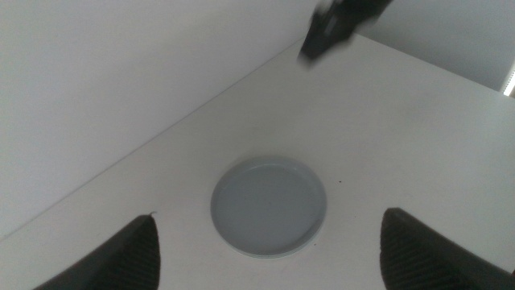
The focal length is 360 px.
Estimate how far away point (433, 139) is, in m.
0.643
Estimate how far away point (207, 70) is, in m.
0.751
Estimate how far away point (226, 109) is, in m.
0.786
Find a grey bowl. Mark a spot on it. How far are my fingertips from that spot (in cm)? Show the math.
Where the fingertips would meet: at (269, 240), depth ≈ 11.9 cm
Grey bowl: at (269, 202), depth ≈ 60.7 cm
Ahead = object depth - fingertip depth = 60.7 - 11.9 = 48.8 cm
Right of the fingertips ≈ 1.6 cm
Down from the fingertips ≈ 6.5 cm
Total distance = sqrt(ahead^2 + right^2 + down^2) = sqrt(48.8^2 + 1.6^2 + 6.5^2) = 49.3 cm
